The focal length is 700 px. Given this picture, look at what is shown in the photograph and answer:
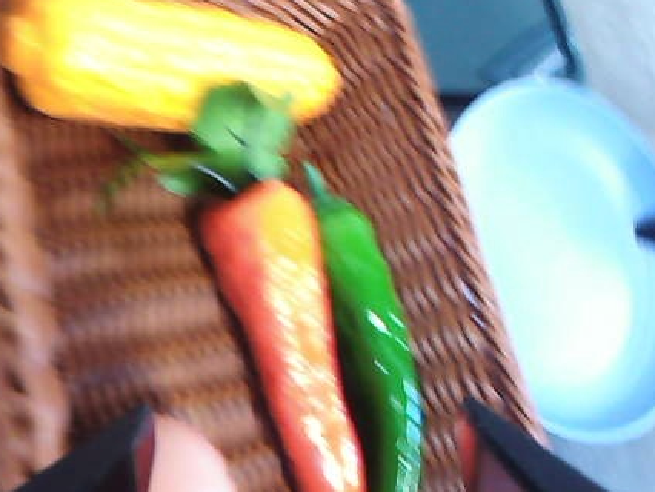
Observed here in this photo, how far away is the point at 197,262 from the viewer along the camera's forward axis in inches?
10.53

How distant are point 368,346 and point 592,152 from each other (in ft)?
0.930

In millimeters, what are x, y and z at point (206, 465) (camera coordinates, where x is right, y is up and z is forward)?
(-36, -65, 207)

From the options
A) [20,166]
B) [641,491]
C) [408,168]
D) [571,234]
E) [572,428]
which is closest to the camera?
[20,166]

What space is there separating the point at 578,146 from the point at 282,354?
311 millimetres

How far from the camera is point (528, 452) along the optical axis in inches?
4.09

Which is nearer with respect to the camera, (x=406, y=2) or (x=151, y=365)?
(x=151, y=365)

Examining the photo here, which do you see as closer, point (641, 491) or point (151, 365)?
point (151, 365)

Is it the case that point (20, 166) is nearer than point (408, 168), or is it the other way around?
point (20, 166)

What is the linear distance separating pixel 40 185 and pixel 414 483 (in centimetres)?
17.5

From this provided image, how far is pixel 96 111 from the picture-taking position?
23.4cm

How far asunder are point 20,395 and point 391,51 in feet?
0.698

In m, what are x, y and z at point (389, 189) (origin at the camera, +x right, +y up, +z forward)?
(0.027, 0.025, 0.306)

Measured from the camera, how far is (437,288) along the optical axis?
0.293 metres

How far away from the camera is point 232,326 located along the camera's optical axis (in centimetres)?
26.8

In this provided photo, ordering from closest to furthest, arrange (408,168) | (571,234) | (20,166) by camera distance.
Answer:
1. (20,166)
2. (408,168)
3. (571,234)

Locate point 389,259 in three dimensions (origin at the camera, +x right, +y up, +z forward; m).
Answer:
(0.027, -0.006, 0.303)

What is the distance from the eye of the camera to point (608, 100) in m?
0.541

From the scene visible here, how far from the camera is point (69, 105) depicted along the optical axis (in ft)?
0.748

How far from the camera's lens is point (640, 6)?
0.638 meters

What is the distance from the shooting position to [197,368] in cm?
25.4
